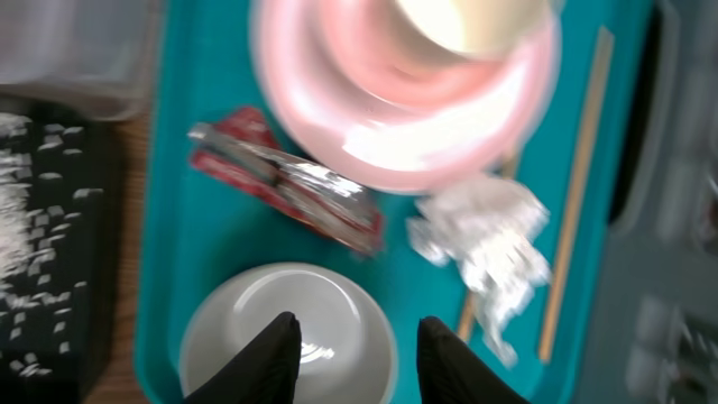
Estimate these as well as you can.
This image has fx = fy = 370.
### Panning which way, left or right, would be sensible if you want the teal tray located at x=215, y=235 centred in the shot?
Left.

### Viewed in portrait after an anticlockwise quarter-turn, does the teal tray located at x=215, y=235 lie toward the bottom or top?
Bottom.

